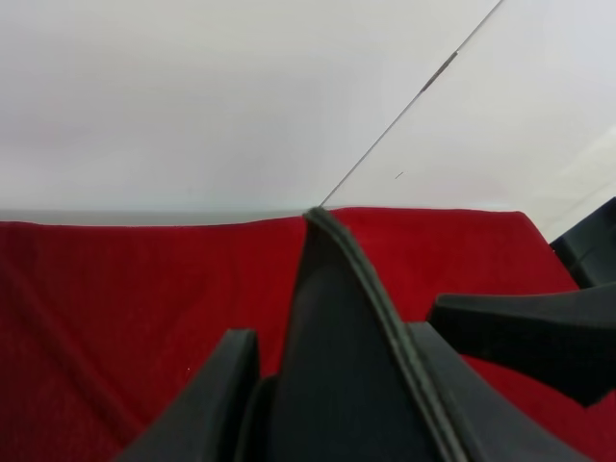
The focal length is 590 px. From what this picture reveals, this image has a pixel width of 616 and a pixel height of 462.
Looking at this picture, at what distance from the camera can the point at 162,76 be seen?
356 millimetres

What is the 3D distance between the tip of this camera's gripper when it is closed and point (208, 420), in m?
0.041

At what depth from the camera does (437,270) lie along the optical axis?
2.008 feet

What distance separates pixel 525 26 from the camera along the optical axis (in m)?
0.446

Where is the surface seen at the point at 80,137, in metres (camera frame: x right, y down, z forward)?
(-0.147, -0.061, 0.377)

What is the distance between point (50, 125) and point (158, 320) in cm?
14.7

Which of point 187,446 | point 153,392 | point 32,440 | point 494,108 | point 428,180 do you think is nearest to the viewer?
point 187,446

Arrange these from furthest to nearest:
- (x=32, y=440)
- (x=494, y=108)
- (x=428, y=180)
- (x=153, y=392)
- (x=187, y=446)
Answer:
(x=428, y=180), (x=494, y=108), (x=153, y=392), (x=32, y=440), (x=187, y=446)

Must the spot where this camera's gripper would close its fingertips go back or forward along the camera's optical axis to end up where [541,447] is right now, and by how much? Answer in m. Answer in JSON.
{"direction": "back", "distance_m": 0.044}

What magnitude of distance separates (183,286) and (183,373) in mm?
72

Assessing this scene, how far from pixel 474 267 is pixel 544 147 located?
0.148 m

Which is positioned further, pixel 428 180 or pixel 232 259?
pixel 428 180

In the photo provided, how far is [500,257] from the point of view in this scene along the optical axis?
700mm

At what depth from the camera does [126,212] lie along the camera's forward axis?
46.0cm

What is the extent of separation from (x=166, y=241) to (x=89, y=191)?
69 mm

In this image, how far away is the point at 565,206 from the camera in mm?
809

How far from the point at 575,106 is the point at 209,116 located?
1.237ft

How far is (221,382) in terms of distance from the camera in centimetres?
9.3

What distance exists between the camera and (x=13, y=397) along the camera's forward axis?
331 millimetres

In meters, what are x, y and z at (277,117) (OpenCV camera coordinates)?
(-0.024, -0.084, 0.429)

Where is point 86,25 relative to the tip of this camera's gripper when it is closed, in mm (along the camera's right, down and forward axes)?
(-121, -135, 188)

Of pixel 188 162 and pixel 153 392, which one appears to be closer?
pixel 153 392

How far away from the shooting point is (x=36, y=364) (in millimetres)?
348

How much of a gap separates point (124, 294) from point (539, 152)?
0.459m

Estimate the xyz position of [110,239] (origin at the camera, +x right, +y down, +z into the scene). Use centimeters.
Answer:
(-14.7, 0.5, 43.2)

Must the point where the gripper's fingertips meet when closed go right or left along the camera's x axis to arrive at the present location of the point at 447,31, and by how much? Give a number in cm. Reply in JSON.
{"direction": "right", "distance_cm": 9.2}

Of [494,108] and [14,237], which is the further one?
[494,108]
